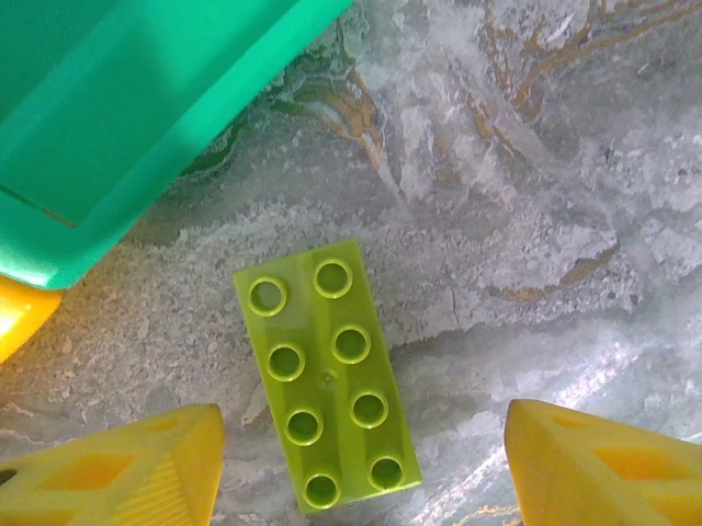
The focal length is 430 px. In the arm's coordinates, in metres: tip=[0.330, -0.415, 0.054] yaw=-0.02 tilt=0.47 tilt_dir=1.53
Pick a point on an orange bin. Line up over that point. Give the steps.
Orange bin: pixel (13, 312)
Going straight down, the gripper lands at: (361, 406)
Gap right in the picture ≈ -0.073 m
Gap up in the picture ≈ 0.025 m
Picture right, in the arm's axes = (cos(yaw), sin(yaw)) = (cos(-0.02), sin(-0.02)) = (1.000, -0.020)
Picture up, in the arm's axes = (-sin(yaw), cos(yaw)) = (0.020, 1.000)
Move = gap right × picture right + gap up × picture up = -0.073 × (1.000, -0.020) + 0.025 × (0.020, 1.000) = (-0.072, 0.026) m
New position = tip + move = (0.330, -0.415) + (-0.072, 0.026) = (0.258, -0.389) m
Length of the move = √((-0.072)² + 0.026²) = 0.077 m
Lined up before the move (within 0.02 m)? 0.077 ≥ 0.02, so no
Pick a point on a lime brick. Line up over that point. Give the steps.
Lime brick: pixel (326, 406)
Going straight down, the gripper lands at: (361, 406)
Gap right in the picture ≈ -0.008 m
Gap up in the picture ≈ 0.000 m
Picture right, in the arm's axes = (cos(yaw), sin(yaw)) = (cos(-0.02), sin(-0.02)) = (1.000, -0.020)
Picture up, in the arm's axes = (-sin(yaw), cos(yaw)) = (0.020, 1.000)
Move = gap right × picture right + gap up × picture up = -0.008 × (1.000, -0.020) + 0.000 × (0.020, 1.000) = (-0.008, 0.000) m
New position = tip + move = (0.330, -0.415) + (-0.008, 0.000) = (0.322, -0.415) m
Length of the move = √((-0.008)² + 0.000²) = 0.008 m
Lined up before the move (within 0.02 m)? 0.008 < 0.02, so yes
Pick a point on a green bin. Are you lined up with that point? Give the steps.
Green bin: pixel (110, 110)
Going straight down, the gripper lands at: (361, 406)
Gap right in the picture ≈ -0.047 m
Gap up in the picture ≈ 0.064 m
Picture right, in the arm's axes = (cos(yaw), sin(yaw)) = (cos(-0.02), sin(-0.02)) = (1.000, -0.020)
Picture up, in the arm's axes = (-sin(yaw), cos(yaw)) = (0.020, 1.000)
Move = gap right × picture right + gap up × picture up = -0.047 × (1.000, -0.020) + 0.064 × (0.020, 1.000) = (-0.046, 0.065) m
New position = tip + move = (0.330, -0.415) + (-0.046, 0.065) = (0.284, -0.350) m
Length of the move = √((-0.046)² + 0.065²) = 0.080 m
Lined up (within 0.02 m)? 0.080 ≥ 0.02, so no
